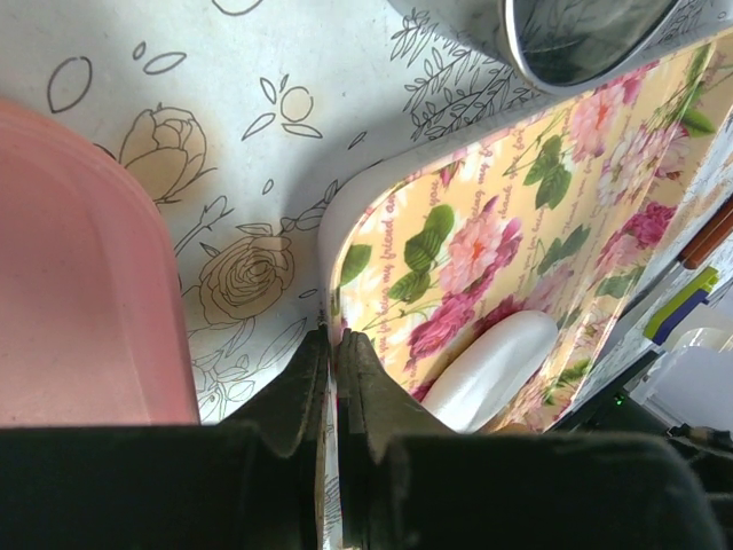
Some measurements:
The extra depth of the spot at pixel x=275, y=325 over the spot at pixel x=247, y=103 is 4.3 centimeters.
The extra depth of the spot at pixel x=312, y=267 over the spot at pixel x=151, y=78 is 5.2 centimeters.
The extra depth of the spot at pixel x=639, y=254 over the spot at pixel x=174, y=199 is 19.4 centimeters.
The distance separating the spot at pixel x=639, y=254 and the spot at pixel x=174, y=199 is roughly 27.6 centimeters.
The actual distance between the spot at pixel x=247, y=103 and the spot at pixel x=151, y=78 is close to 1.9 centimeters.
